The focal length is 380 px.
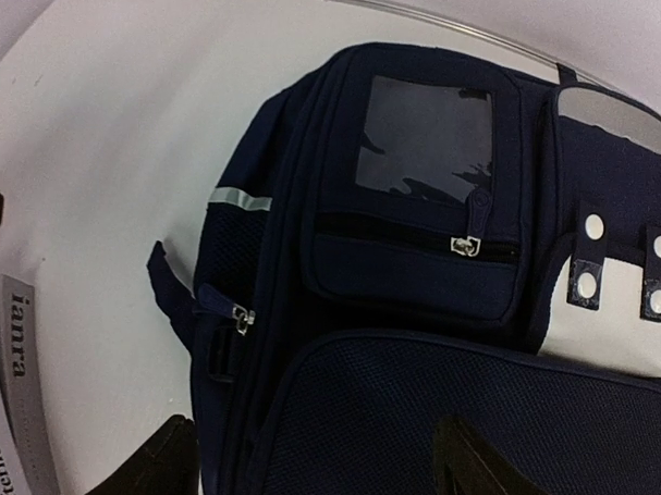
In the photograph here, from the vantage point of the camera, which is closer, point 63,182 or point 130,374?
point 130,374

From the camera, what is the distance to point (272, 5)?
361mm

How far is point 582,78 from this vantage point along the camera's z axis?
13.41 inches

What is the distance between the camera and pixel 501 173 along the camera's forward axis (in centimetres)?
19.7

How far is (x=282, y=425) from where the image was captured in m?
0.14

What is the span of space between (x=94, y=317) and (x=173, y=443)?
0.23 metres

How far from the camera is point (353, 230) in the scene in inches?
7.53

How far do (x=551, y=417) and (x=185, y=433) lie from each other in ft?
0.53

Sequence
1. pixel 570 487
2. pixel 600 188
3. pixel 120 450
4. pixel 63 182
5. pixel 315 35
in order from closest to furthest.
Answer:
pixel 570 487
pixel 600 188
pixel 120 450
pixel 63 182
pixel 315 35

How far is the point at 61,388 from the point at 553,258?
35.2 cm

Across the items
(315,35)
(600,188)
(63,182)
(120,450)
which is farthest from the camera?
(315,35)

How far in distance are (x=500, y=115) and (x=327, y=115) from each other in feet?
0.35

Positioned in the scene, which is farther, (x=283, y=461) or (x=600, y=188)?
(x=600, y=188)

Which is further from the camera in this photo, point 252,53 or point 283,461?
point 252,53

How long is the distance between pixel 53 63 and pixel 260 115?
0.36 m

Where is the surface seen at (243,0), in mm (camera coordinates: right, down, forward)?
(-100, -290, 366)

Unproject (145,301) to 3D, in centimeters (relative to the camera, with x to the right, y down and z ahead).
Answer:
(-13.8, 4.1, 25.5)

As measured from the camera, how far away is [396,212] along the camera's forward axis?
195 mm

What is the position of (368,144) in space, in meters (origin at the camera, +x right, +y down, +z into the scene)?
(0.022, -0.058, 0.206)

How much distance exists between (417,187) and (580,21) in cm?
33.3

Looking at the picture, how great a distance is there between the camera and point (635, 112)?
194 millimetres

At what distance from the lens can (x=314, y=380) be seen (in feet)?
0.50

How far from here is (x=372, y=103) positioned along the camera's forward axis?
8.37 inches
